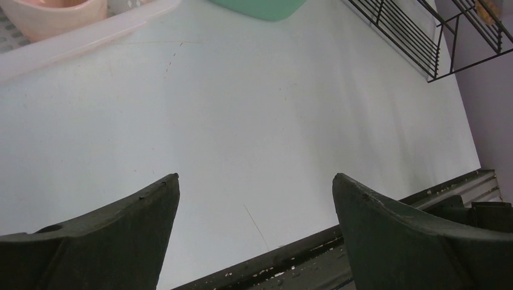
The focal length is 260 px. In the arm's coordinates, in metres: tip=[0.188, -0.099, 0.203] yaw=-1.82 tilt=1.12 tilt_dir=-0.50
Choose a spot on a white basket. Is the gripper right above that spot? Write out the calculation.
White basket: pixel (25, 57)
Spot straight below the gripper: (185, 188)
Gap right in the picture ~ -0.139 m
Gap up in the picture ~ 0.089 m
Picture right, in the arm's axes = (cos(yaw), sin(yaw)) = (cos(-1.82), sin(-1.82)) = (-0.247, -0.969)
Picture up, in the arm's axes = (-sin(yaw), cos(yaw)) = (0.969, -0.247)
Move = gap right * picture right + gap up * picture up = -0.139 * (-0.247, -0.969) + 0.089 * (0.969, -0.247) = (0.121, 0.113) m
New position = tip + move = (0.188, -0.099) + (0.121, 0.113) = (0.309, 0.014) m
Distance to move = sqrt(0.121**2 + 0.113**2) = 0.166 m
Lined up (within 0.02 m)? 0.166 >= 0.02, so no
